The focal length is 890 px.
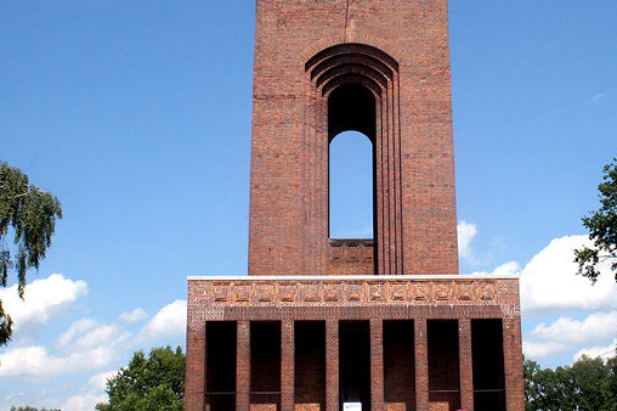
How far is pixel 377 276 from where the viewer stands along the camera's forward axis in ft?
75.4

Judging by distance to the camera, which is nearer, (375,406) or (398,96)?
(375,406)

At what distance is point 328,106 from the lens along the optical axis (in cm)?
3001

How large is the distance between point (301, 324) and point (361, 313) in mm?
2131

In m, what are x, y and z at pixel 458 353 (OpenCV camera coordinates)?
(4.07, 4.00, 23.99)

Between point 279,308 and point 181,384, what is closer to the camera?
point 279,308

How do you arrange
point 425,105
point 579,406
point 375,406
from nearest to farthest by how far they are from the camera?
point 375,406 → point 425,105 → point 579,406

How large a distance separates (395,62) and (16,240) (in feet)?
40.3

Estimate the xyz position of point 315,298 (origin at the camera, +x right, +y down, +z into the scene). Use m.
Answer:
(0.18, 2.39, 22.96)

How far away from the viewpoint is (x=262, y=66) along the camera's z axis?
27.3 meters

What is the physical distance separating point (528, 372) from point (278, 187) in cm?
3497

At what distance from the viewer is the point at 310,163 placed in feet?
88.0

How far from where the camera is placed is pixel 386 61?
27.5 metres

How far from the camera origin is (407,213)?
2595cm

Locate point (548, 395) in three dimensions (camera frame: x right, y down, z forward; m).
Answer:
(15.00, 11.88, 55.11)

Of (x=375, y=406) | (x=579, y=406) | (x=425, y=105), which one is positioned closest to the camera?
(x=375, y=406)

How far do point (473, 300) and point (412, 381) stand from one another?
3006 millimetres

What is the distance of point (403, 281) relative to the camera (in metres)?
23.1

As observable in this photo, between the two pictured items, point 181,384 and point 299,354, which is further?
point 181,384

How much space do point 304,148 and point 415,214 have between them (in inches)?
153

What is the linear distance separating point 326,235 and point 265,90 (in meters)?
4.79

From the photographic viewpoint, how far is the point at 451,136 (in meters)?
26.4

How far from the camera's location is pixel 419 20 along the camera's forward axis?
90.7 ft
